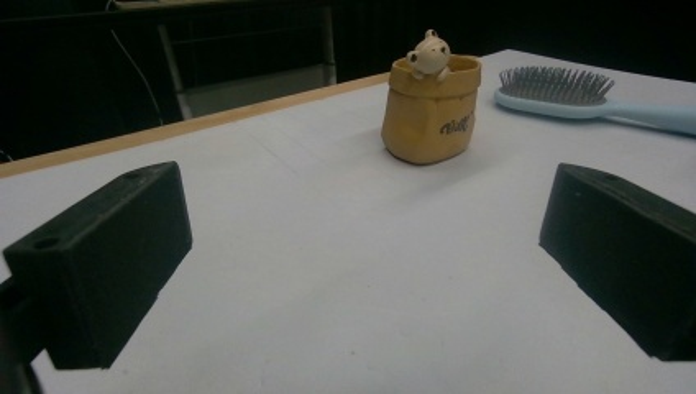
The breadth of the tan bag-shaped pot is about 0.074 metres.
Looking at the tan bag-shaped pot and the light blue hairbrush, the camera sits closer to the tan bag-shaped pot.
